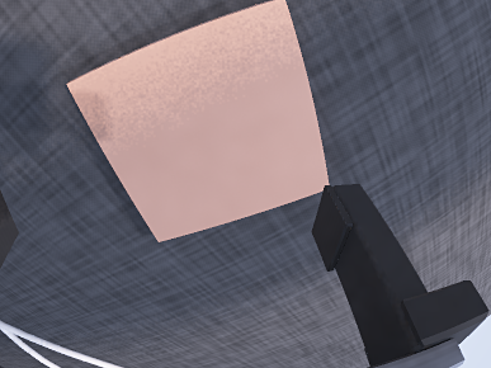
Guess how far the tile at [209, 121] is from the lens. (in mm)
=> 111 millimeters from the camera.
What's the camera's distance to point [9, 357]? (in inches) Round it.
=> Looks like 9 inches.
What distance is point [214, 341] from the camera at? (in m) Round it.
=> 0.21 meters, roughly.
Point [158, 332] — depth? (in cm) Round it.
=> Around 20 centimeters.
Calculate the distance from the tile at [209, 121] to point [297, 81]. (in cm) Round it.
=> Just about 4 centimeters.
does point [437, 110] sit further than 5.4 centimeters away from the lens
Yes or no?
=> yes
